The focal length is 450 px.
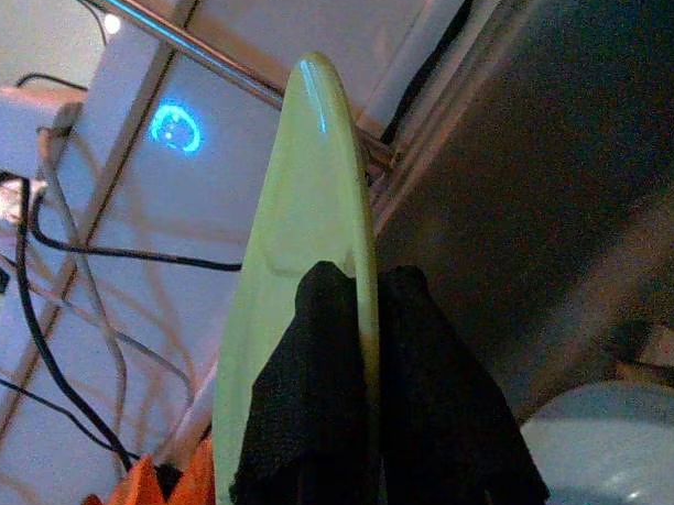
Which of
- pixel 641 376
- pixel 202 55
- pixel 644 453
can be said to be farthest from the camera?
pixel 202 55

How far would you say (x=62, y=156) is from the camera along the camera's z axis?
13.98 inches

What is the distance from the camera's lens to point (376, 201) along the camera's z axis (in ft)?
1.144

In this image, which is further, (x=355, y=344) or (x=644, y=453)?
(x=644, y=453)

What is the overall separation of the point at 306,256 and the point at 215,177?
0.246 meters

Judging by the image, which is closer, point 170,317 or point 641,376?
point 641,376

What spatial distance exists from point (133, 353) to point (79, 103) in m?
0.230

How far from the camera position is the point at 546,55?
11.12 inches

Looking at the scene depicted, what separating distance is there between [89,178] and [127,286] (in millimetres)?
102

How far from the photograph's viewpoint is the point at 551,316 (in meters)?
0.330

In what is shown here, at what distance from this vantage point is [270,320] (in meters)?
0.207

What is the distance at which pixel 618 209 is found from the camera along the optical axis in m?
0.309

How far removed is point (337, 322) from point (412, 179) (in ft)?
0.854

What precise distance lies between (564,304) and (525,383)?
0.218 ft

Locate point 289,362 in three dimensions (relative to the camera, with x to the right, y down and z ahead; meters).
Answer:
(-0.007, 0.017, 0.067)

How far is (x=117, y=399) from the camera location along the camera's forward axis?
1.378 feet

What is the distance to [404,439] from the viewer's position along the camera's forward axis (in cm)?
6.3

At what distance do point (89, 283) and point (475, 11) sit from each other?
38.2cm

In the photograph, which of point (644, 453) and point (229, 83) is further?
point (229, 83)

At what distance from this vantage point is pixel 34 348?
413 millimetres

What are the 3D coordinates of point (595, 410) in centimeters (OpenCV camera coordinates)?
(13.0, 8.0, 22.0)

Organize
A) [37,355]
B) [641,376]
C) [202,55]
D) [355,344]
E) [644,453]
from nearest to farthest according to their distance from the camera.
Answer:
[355,344]
[644,453]
[641,376]
[202,55]
[37,355]

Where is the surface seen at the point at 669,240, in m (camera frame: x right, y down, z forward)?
(0.225, -0.008, 0.295)
